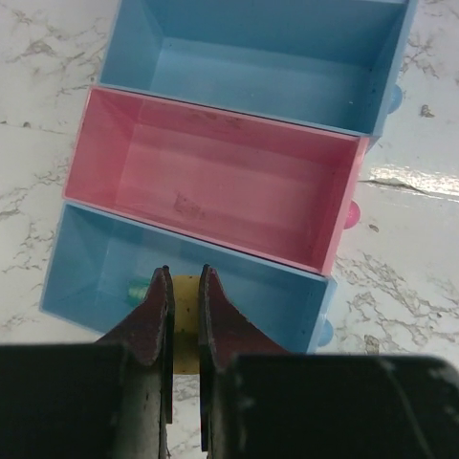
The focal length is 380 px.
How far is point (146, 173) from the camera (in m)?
0.298
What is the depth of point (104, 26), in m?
0.315
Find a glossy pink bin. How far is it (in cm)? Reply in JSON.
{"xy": [259, 186], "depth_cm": 27.6}
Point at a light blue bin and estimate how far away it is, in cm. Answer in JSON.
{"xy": [313, 62], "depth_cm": 26.7}
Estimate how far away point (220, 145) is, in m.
0.284
